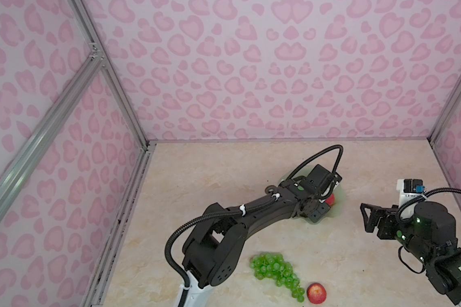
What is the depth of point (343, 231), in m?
0.983
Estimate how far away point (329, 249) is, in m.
0.935
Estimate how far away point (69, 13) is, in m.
0.839
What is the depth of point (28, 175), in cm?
65.5
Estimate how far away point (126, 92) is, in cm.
108.9
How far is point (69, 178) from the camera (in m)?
0.845
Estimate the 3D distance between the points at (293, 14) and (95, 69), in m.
0.604
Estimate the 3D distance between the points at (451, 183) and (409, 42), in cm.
54.8
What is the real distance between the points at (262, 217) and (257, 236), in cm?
38.6
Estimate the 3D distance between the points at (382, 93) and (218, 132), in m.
0.647
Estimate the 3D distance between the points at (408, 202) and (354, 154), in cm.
57.4
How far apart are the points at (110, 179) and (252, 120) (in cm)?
55.3
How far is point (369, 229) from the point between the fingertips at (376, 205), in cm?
9.6
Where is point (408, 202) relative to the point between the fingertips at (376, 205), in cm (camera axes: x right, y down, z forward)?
1.9, -2.5, -13.9
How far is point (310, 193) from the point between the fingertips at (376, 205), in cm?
19.1
